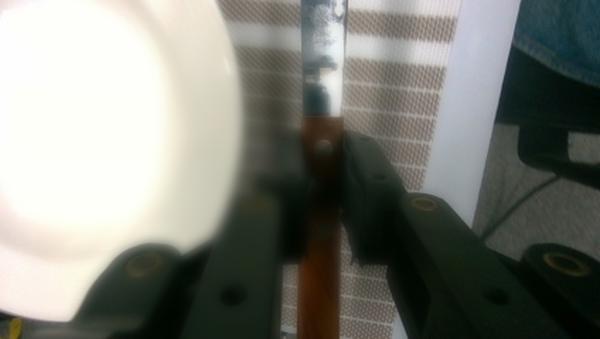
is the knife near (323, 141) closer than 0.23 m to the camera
yes
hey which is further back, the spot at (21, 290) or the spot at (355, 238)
spot at (21, 290)
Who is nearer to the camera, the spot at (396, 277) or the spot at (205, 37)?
spot at (396, 277)
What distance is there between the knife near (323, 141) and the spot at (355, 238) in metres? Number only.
0.031
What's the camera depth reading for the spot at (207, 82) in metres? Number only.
0.133
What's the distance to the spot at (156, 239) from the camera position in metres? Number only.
0.155
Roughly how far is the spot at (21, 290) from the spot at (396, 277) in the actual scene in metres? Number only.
0.195
